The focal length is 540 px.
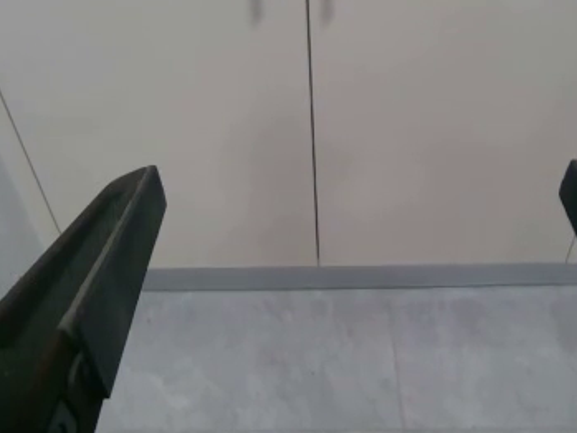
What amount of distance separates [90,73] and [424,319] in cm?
64.7

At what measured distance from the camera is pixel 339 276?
96.6 cm

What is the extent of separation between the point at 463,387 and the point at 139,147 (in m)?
0.600

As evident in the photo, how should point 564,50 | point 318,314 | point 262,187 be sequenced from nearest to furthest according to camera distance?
point 564,50 < point 262,187 < point 318,314

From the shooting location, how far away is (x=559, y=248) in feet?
2.754

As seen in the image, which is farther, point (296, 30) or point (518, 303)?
point (518, 303)

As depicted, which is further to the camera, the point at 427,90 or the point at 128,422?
the point at 128,422

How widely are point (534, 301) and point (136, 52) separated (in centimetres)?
76.3

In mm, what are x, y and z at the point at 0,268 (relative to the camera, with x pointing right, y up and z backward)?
(-399, -72, -767)

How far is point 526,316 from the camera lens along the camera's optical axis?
90.6cm

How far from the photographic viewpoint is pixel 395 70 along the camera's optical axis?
2.165 ft

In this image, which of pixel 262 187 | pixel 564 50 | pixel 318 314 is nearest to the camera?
pixel 564 50

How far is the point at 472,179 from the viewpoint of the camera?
0.762 metres

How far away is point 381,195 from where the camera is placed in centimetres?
79.2

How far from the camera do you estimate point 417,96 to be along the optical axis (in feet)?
2.237

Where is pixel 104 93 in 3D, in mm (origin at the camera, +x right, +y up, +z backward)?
(-236, 159, -701)

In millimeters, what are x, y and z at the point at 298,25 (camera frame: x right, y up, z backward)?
(11, 226, -631)

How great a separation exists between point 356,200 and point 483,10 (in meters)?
0.317

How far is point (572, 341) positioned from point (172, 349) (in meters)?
0.667

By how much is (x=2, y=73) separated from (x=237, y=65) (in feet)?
0.971

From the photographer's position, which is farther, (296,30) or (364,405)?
(364,405)

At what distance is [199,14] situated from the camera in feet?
2.062

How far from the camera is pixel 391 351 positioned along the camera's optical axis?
2.880 feet
